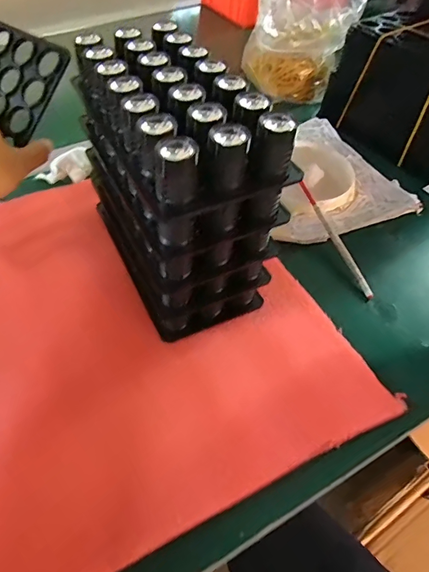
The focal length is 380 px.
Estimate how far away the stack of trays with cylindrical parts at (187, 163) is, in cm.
31.5
